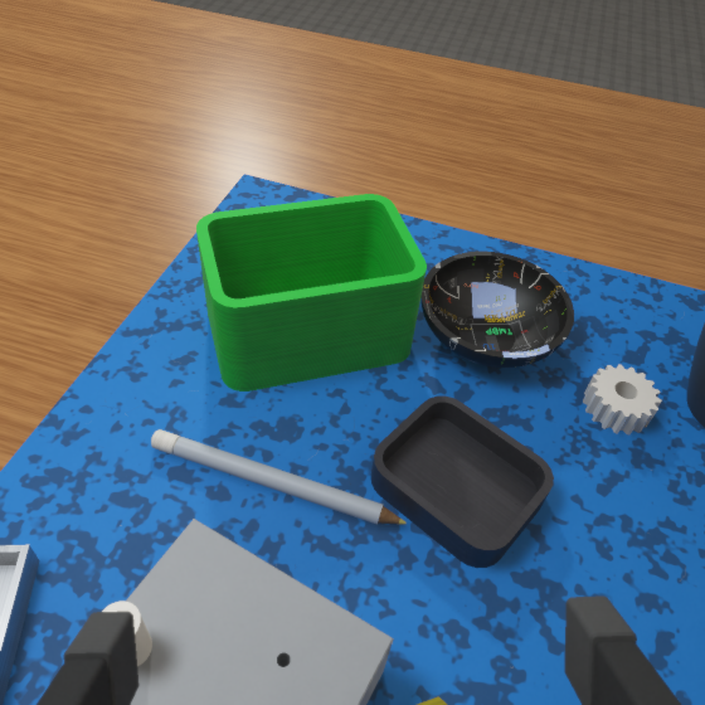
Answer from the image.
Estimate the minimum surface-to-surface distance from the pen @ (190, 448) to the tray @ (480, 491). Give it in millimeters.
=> 4 mm
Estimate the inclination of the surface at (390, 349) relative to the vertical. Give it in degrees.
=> 0 degrees
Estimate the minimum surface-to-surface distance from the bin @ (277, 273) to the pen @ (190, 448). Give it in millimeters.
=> 40 mm
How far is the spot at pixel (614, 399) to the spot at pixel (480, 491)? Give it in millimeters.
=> 91 mm
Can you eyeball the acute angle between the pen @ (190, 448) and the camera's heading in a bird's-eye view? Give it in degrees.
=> 75 degrees
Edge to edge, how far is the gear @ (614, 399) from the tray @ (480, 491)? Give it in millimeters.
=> 54 mm
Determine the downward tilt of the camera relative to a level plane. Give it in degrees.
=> 48 degrees
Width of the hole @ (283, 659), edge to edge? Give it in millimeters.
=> 5 mm
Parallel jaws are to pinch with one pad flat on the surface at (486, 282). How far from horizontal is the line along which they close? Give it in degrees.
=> 43 degrees
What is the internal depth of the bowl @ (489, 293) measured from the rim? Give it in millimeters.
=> 27 mm
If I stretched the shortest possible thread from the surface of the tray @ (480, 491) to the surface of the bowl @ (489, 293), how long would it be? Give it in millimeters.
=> 27 mm
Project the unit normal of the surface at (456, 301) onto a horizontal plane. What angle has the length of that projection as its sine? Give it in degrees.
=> 37 degrees
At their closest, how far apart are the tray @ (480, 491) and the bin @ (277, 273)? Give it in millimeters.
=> 40 mm
